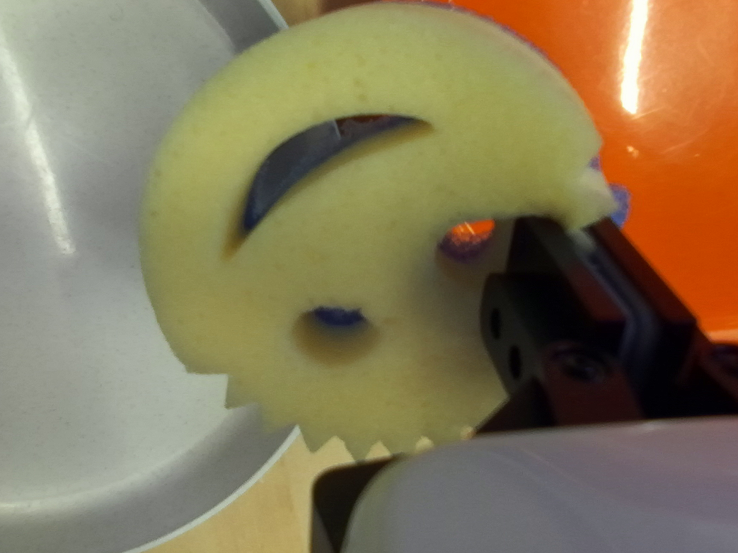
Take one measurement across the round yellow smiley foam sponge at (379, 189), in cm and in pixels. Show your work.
Real size ≈ 9.5 cm
Edges: (256, 404), (479, 17)
Apparent size = sqrt((479 - 256)^2 + (404 - 17)^2) = 447 px
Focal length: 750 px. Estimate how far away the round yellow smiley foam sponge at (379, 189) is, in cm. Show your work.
Depth = focal length * real size / apparent size = 750 * 9.5 / 447 = 15.9 cm
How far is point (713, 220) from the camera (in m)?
0.246
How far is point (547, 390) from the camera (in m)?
0.105
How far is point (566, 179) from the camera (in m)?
0.140
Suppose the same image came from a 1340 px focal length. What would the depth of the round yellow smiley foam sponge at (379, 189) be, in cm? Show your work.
Depth = focal length * real size / apparent size = 1340 * 9.5 / 447 = 28.5 cm
